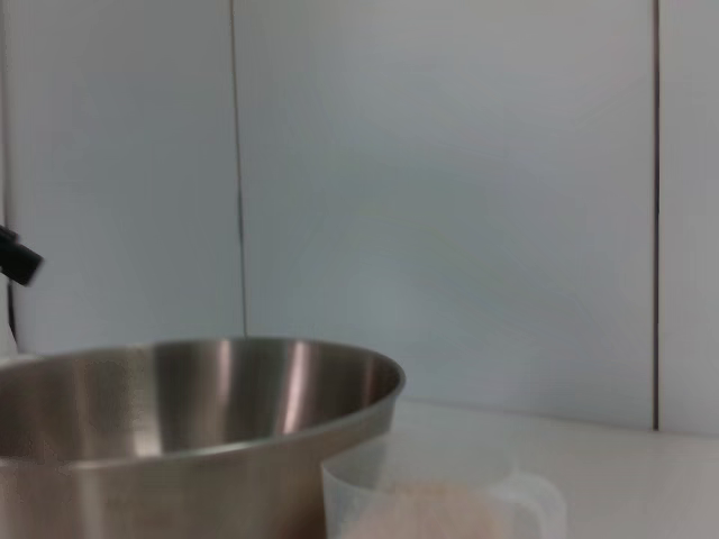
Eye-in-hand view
What's the z-distance of point (300, 252) from the camera?
Answer:
The camera is 0.666 m from point (300, 252).
i need the depth for point (391, 93)
Answer:
0.599 m, roughly.
From this vantage point, how far off is point (679, 410)?
Answer:
Somewhere near 0.517 m.
How far is point (629, 139) from me, looking through this camera?
Answer:
0.508 m, roughly.
